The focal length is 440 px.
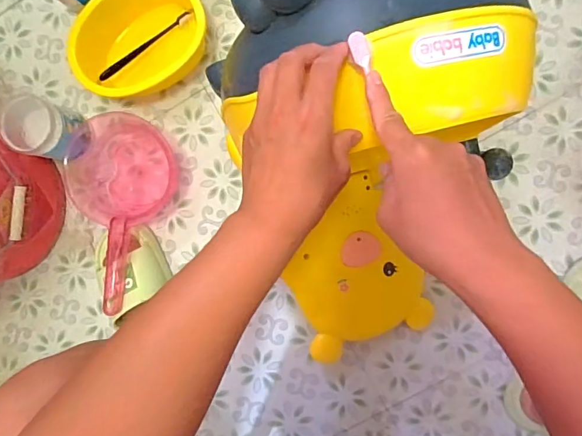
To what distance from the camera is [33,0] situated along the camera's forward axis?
76.0 cm

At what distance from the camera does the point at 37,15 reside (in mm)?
764

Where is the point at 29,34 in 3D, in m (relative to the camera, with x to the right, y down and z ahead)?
(-0.452, -0.317, 0.762)

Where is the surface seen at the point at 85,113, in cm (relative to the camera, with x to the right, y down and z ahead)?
(-34.8, -17.7, 74.7)

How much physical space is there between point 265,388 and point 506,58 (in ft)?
1.940

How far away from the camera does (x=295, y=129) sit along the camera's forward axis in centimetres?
28.6

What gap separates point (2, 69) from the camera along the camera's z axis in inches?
30.15

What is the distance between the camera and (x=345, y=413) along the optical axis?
2.381 ft

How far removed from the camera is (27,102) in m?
0.662

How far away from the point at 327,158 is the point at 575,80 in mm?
597

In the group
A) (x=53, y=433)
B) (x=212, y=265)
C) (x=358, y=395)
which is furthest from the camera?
(x=358, y=395)

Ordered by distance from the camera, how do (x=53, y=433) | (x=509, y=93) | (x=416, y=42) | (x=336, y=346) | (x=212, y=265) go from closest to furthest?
(x=53, y=433) < (x=212, y=265) < (x=416, y=42) < (x=509, y=93) < (x=336, y=346)

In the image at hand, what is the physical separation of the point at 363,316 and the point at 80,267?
48.7cm

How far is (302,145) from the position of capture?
286 millimetres

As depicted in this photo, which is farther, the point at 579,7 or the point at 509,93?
the point at 579,7

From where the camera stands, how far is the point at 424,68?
34.4cm

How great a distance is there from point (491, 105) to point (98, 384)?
13.92 inches

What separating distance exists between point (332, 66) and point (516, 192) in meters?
0.517

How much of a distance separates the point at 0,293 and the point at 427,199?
2.671ft

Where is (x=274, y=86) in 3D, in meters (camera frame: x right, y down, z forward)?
(-0.011, -0.090, 0.304)

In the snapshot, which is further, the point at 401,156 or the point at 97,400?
the point at 401,156

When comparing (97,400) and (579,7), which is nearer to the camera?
(97,400)

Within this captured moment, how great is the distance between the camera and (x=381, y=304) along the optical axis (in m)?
0.652
